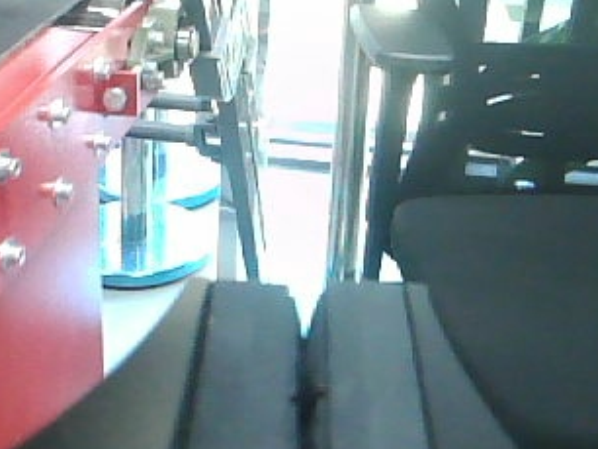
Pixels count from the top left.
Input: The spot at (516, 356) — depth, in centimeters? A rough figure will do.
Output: ~88cm
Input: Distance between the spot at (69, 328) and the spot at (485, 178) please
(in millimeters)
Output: ~665mm
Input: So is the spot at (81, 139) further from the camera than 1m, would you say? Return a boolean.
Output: false
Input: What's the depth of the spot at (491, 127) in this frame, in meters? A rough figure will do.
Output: ~1.18m
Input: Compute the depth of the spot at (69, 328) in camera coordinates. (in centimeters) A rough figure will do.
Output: ~73cm
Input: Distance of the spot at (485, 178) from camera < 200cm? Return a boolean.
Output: true
